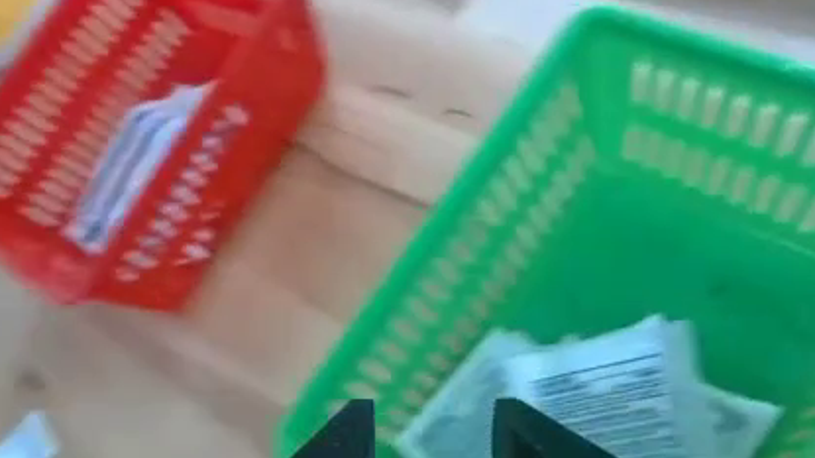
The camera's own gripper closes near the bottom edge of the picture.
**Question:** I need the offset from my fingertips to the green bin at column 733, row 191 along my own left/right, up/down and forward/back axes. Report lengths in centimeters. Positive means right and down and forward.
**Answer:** [9.3, -2.6, 9.7]

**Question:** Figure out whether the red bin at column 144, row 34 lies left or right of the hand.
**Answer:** left

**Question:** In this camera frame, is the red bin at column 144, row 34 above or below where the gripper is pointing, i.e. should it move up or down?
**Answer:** up

